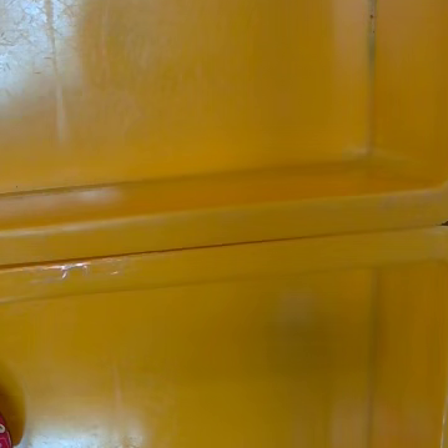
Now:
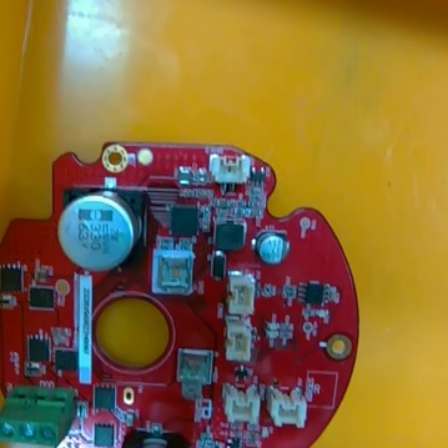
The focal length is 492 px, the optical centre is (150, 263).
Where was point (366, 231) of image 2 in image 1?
[10, 370]
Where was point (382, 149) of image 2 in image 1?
[1, 337]
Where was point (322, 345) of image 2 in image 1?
out of view
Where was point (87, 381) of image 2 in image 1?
out of view
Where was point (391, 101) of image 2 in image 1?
out of view
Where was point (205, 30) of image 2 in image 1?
out of view
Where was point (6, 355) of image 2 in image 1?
out of view
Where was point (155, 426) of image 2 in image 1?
out of view
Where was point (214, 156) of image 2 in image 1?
out of view
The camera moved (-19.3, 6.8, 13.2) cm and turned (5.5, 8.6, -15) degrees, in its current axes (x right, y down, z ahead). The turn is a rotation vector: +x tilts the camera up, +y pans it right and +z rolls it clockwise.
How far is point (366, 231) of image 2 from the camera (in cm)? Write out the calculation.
Same point in image 1: (10, 370)
Lens distortion: small
Corrected for the turn = (10, 370) rotated by (-5.5, -8.6, 15) degrees = (-110, 374)
Disparity in x = -110 - 366 = -476 px
Pixels from centre = -110 - 150 = -260 px
Depth = (focal length * move right - pixels from centre * move ahead) / disparity = (492 * (-19.3) - (-260) * 13.2) / (-476) = (-9495.6 - (-3432)) / (-476) = -6063.6 / (-476) = 12.7 cm
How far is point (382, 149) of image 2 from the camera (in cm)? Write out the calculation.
Same point in image 1: (1, 337)
Lens distortion: small
Corrected for the turn = (1, 337) rotated by (-5.5, -8.6, 15) degrees = (-109, 337)
Disparity in x = -109 - 382 = -491 px
Pixels from centre = -109 - 150 = -259 px
Depth = (focal length * move right - pixels from centre * move ahead) / disparity = (492 * (-19.3) - (-259) * 13.2) / (-491) = (-9495.6 - (-3418.8)) / (-491) = -6076.8 / (-491) = 12.4 cm
